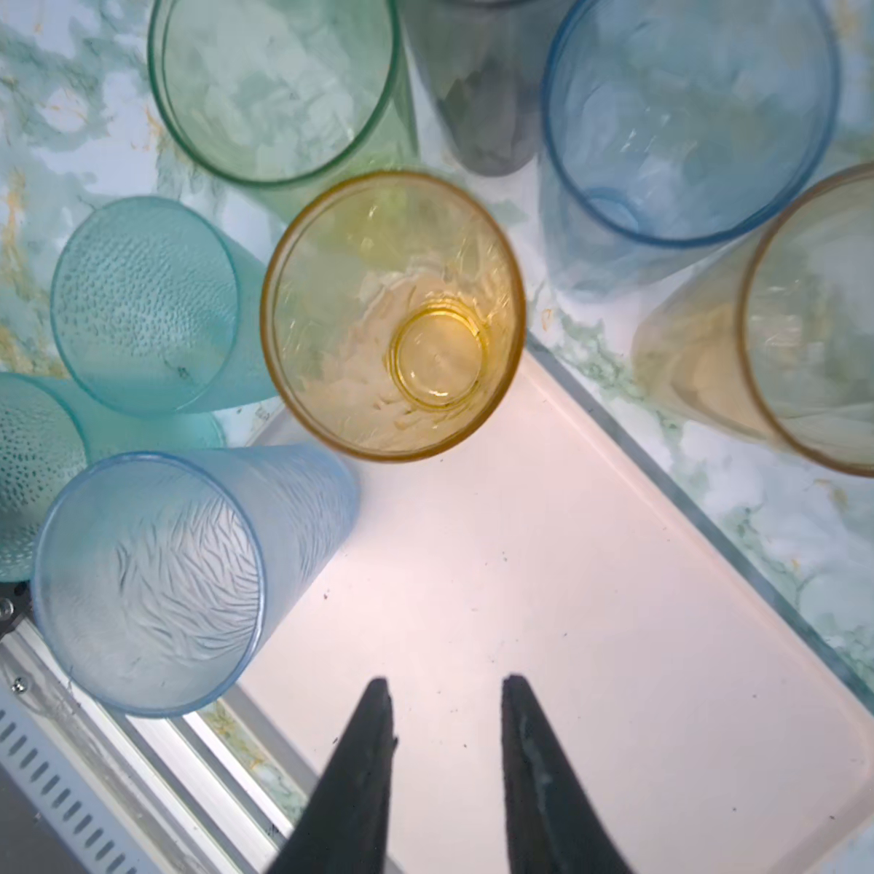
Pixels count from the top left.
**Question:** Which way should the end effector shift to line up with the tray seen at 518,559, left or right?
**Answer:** right

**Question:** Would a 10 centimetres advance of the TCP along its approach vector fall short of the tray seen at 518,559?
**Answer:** yes

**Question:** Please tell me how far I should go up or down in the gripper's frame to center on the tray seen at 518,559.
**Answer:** down 10.8 centimetres

